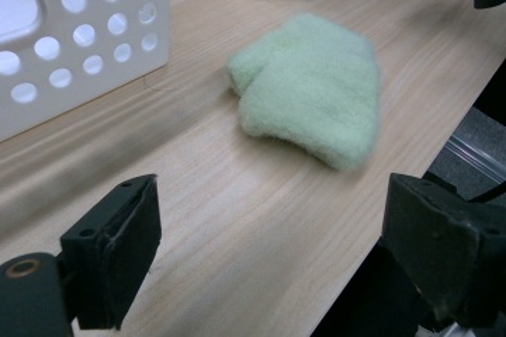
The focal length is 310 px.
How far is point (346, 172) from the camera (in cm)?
15.8
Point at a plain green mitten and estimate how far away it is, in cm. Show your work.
Pixel: (304, 73)
Edge pixels: (233, 56), (377, 112)
Apparent span = √((377 - 233)² + (112 - 56)²) = 155 px
Physical span ≈ 8.3 cm
Distance = focal length · physical span / apparent span = 310 · 8.3 / 155 = 16.6 cm
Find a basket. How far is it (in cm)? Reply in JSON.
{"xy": [30, 72], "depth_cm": 11.8}
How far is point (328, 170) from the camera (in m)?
0.156
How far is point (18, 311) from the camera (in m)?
0.050
